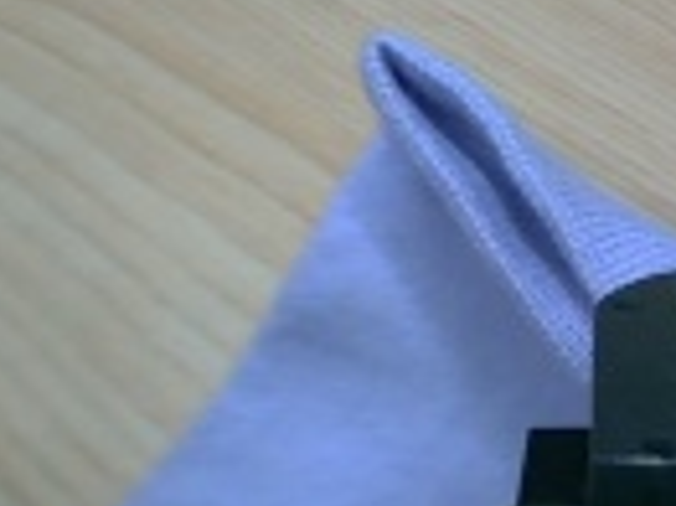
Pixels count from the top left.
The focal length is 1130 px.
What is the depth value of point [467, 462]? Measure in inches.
5.5 in.
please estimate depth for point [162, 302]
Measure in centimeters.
20.1 cm.
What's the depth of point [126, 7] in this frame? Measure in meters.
0.266 m.
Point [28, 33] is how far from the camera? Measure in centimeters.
26.9 cm.
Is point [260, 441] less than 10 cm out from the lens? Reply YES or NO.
NO.
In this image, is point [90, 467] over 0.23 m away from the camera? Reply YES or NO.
NO.
